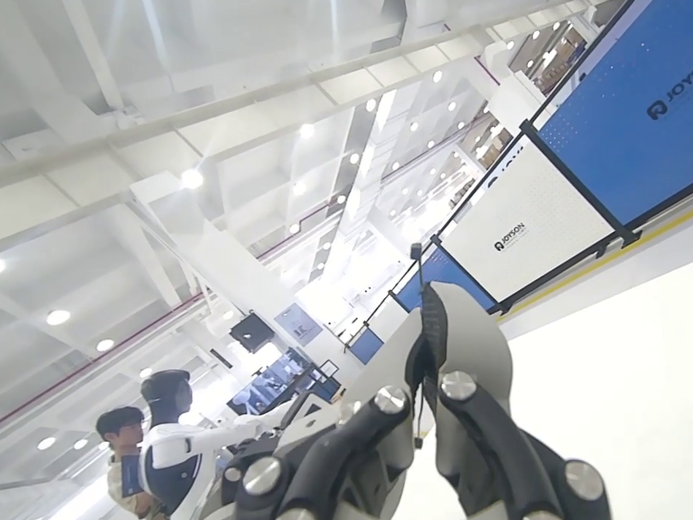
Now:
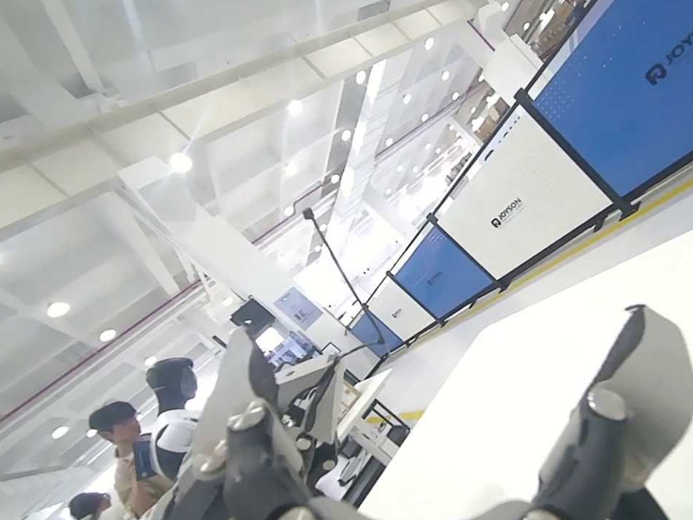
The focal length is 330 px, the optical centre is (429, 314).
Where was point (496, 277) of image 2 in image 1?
[498, 300]
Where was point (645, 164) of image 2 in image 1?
[646, 195]
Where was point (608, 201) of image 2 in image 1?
[610, 229]
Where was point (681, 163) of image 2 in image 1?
[682, 194]
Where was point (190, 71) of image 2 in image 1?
[208, 93]
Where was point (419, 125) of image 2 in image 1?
[425, 151]
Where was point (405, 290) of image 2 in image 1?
[406, 309]
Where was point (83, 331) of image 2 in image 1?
[81, 341]
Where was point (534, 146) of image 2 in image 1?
[538, 174]
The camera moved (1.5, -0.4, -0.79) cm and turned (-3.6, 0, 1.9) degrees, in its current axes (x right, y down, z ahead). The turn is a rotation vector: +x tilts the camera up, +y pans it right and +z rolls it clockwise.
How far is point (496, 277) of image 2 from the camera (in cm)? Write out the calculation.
Same point in image 1: (498, 300)
Lens distortion: small
Corrected for the turn = (498, 300) rotated by (3.6, 0, -1.9) degrees = (497, 277)
Disparity in x = 497 - 496 = 1 px, too small to triangulate
Depth: about 345.1 cm
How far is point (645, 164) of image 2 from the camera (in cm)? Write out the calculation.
Same point in image 1: (646, 195)
Lens distortion: small
Corrected for the turn = (646, 195) rotated by (3.6, 0, -1.9) degrees = (647, 164)
Disparity in x = 647 - 645 = 2 px, too small to triangulate
Depth: about 208.1 cm
